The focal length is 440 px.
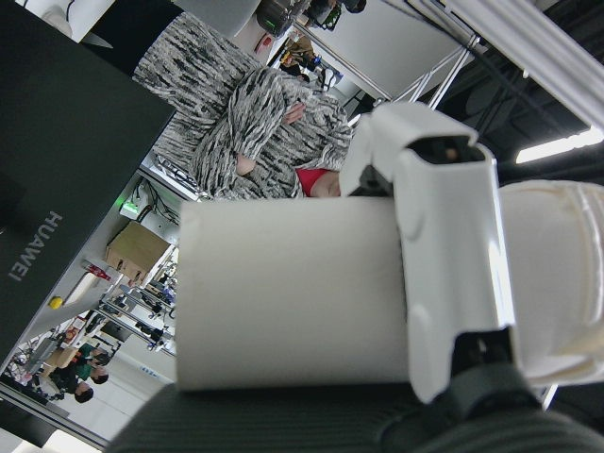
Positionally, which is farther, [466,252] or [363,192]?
[363,192]

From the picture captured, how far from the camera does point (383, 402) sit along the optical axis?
11.5 cm

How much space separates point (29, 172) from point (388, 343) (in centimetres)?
61.0

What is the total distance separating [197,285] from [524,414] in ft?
0.259

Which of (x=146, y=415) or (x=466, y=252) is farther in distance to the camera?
(x=146, y=415)

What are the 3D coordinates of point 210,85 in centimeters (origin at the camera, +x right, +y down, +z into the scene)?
(-25.9, -40.6, 122.9)

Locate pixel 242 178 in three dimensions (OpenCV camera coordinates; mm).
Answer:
(-182, -152, 1306)

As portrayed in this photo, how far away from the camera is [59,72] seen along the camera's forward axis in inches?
23.29

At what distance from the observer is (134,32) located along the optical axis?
1193mm

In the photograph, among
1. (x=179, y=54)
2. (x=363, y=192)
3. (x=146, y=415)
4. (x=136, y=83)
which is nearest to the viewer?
(x=146, y=415)

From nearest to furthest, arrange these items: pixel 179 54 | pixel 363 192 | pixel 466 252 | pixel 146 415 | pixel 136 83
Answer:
pixel 466 252
pixel 146 415
pixel 363 192
pixel 136 83
pixel 179 54

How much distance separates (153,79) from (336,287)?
1.216 m

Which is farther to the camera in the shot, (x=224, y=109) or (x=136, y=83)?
(x=224, y=109)

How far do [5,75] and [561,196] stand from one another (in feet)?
2.265

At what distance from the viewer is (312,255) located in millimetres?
117

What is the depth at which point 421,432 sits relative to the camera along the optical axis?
97mm

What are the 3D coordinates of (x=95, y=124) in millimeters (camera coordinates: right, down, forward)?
(-279, -143, 589)

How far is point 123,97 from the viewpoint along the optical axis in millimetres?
596

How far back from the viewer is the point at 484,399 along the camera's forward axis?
3.43 inches

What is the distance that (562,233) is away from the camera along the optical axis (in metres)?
0.121

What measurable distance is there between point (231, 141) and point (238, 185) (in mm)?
134

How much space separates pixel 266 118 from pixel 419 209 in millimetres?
1197

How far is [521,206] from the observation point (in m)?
0.129
